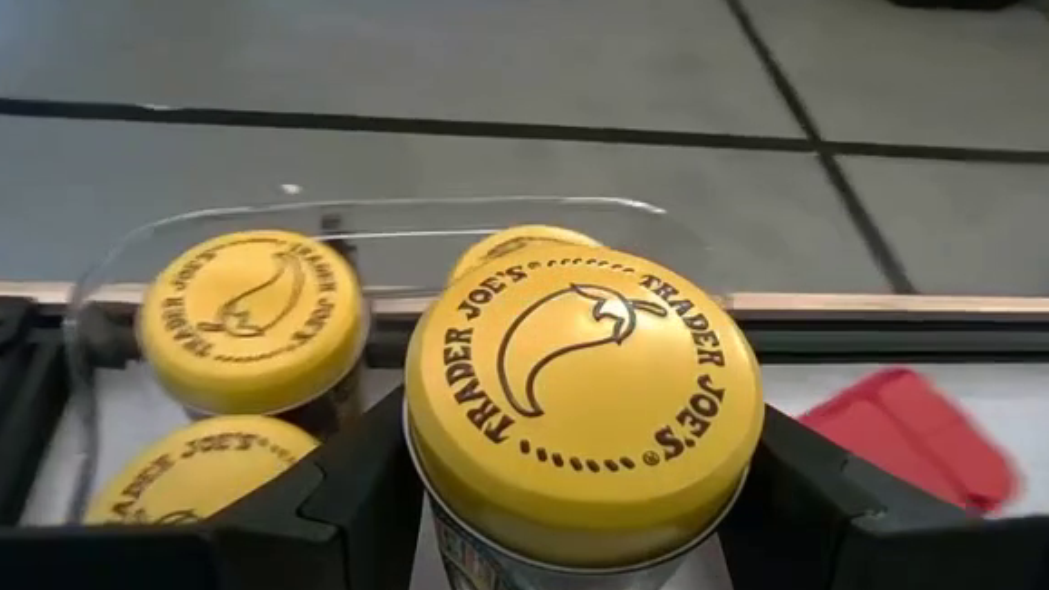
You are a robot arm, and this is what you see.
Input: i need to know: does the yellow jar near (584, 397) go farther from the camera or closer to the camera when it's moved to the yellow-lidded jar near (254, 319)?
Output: farther
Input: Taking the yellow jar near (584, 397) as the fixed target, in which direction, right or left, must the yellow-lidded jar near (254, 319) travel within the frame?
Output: right
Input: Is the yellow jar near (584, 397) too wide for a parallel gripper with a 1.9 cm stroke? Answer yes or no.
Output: Yes.
